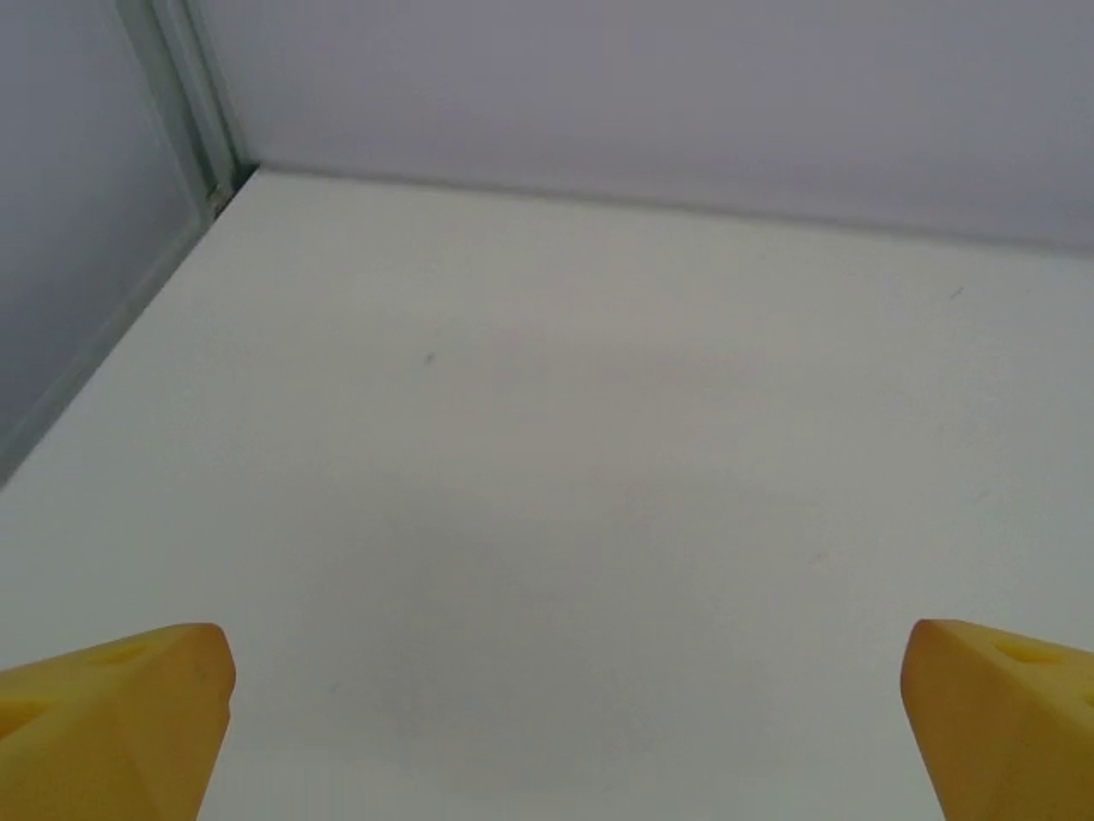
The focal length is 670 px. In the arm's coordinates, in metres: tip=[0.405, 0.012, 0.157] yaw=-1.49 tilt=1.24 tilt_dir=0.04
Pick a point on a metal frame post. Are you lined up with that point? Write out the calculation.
Metal frame post: at (188, 94)
Going straight down, the gripper lands: below the picture
Gap right in the picture ≈ -0.202 m
Gap up in the picture ≈ 0.353 m
Picture right, in the arm's axes = (cos(yaw), sin(yaw)) = (cos(-1.49), sin(-1.49)) = (0.081, -0.997)
Picture up, in the arm's axes = (-sin(yaw), cos(yaw)) = (0.997, 0.081)
Move = gap right * picture right + gap up * picture up = -0.202 * (0.081, -0.997) + 0.353 * (0.997, 0.081) = (0.336, 0.230) m
New position = tip + move = (0.405, 0.012) + (0.336, 0.230) = (0.741, 0.242) m
Distance to move = sqrt(0.336^2 + 0.230^2) = 0.407 m
Lined up (within 0.02 m)? 0.407 >= 0.02, so no
